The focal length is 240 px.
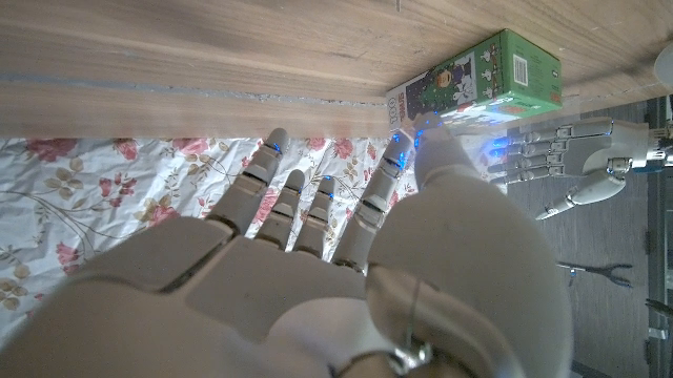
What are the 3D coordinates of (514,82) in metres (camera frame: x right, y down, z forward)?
(0.160, -0.098, 0.216)

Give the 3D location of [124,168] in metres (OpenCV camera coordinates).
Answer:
(-0.401, -0.050, 0.437)

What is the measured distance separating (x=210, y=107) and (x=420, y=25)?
0.906 feet

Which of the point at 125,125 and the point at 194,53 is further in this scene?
the point at 125,125

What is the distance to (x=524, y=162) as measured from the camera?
44.9cm

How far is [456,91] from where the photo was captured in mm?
249

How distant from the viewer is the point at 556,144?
41.3 cm

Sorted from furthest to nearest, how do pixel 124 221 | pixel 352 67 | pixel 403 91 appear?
pixel 124 221 → pixel 403 91 → pixel 352 67

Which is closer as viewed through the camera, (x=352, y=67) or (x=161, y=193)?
(x=352, y=67)

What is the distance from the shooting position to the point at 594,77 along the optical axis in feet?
1.24

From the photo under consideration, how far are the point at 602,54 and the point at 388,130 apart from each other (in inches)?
15.74

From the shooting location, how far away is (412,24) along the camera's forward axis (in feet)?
0.62

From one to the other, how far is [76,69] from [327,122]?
1.103 feet

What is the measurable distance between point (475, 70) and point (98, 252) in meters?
0.64

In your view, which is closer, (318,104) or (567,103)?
(318,104)

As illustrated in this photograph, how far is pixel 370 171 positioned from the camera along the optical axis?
2.313 feet

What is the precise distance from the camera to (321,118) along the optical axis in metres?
0.43

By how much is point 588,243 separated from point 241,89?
2322 millimetres

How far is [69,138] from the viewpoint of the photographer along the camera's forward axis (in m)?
0.40

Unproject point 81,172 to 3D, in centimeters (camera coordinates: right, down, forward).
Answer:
(-45.2, -4.0, 41.0)

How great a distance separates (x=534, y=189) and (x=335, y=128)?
2.05 metres

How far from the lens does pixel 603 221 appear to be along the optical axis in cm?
156.8

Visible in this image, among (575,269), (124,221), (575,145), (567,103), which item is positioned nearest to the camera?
(575,145)
